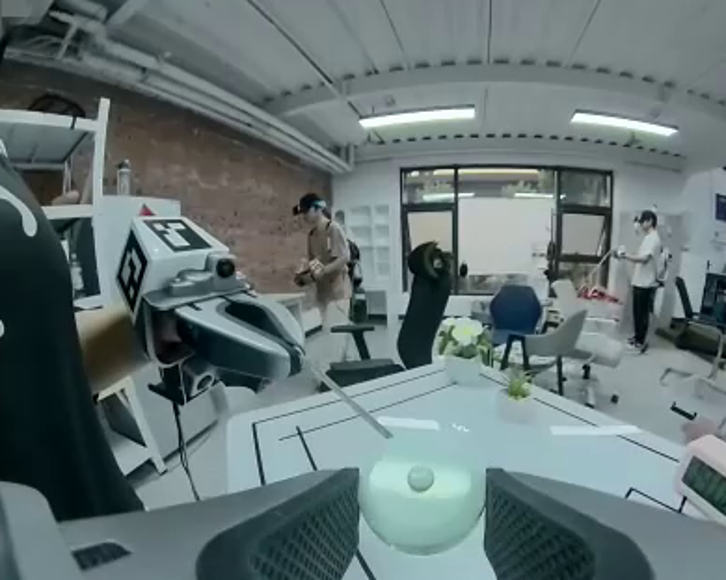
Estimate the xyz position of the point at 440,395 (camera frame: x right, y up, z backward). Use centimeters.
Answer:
(15.8, -21.9, -54.2)

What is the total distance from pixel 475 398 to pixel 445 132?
14.495 ft

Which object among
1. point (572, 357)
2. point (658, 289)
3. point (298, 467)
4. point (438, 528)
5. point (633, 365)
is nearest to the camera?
point (438, 528)

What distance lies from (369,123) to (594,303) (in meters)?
3.86

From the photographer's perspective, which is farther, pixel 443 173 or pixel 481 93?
pixel 443 173

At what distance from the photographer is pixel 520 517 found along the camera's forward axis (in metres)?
0.06

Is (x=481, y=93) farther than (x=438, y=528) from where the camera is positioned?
Yes

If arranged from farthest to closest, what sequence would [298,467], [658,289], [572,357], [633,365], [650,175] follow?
1. [650,175]
2. [658,289]
3. [633,365]
4. [572,357]
5. [298,467]

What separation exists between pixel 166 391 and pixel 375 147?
4989 mm

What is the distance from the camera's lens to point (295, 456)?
0.39 m

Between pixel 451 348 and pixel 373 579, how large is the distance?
449 millimetres

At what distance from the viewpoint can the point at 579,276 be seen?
3.85 m

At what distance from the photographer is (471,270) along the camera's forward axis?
4540 mm

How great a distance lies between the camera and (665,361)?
1.95 metres

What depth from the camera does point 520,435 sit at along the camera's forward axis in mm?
367

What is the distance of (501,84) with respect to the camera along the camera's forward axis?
221.2cm

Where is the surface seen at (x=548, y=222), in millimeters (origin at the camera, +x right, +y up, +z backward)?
(2933, 1204, -3940)

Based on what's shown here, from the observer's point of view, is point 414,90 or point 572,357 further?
point 414,90

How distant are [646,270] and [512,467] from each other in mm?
3626

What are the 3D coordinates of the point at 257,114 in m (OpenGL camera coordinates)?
(-1.061, 1.717, -2.588)

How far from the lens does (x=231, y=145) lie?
2849mm

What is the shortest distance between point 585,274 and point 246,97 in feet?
17.63

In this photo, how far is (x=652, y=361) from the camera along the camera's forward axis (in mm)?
1999
